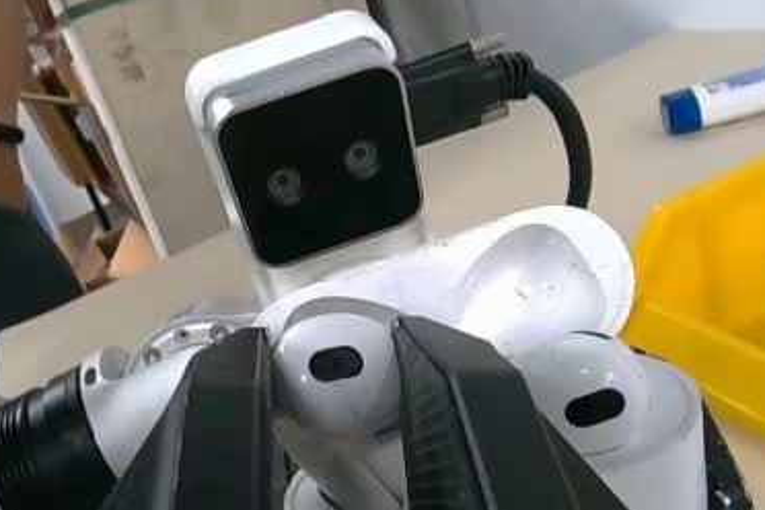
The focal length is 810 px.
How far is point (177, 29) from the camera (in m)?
0.996
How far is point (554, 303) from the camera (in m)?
0.128
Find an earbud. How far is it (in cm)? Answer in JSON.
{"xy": [585, 379], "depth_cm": 11.2}
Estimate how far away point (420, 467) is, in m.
0.082
